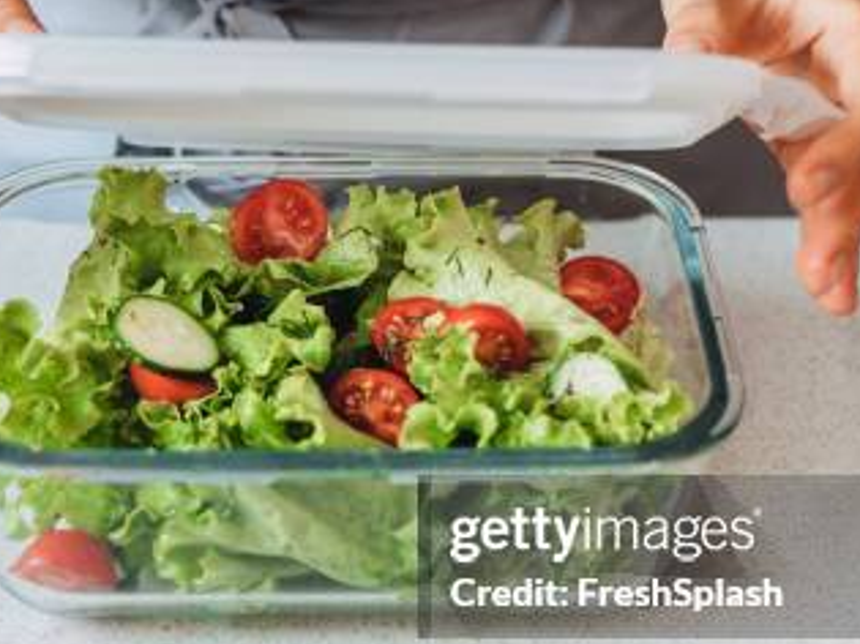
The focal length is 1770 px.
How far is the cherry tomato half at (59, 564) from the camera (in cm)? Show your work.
Opposite edges: (11, 568), (120, 574)
Real size ≈ 4.6 cm
Apparent size = √((120 − 11)² + (574 − 568)²) = 109 px
Depth = focal length × real size / apparent size = 1770 × 4.6 / 109 = 74.7 cm
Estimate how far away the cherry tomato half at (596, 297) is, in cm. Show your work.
Opposite edges: (561, 266), (633, 321)
Real size ≈ 4.1 cm
Apparent size = √((633 − 561)² + (321 − 266)²) = 91 px
Depth = focal length × real size / apparent size = 1770 × 4.1 / 91 = 79.7 cm
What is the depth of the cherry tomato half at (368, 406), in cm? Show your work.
Opposite edges: (333, 380), (407, 416)
Real size ≈ 3.5 cm
Apparent size = √((407 − 333)² + (416 − 380)²) = 82 px
Depth = focal length × real size / apparent size = 1770 × 3.5 / 82 = 75.5 cm
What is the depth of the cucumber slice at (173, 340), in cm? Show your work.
Opposite edges: (116, 314), (219, 361)
Real size ≈ 4.8 cm
Apparent size = √((219 − 116)² + (361 − 314)²) = 113 px
Depth = focal length × real size / apparent size = 1770 × 4.8 / 113 = 75.2 cm
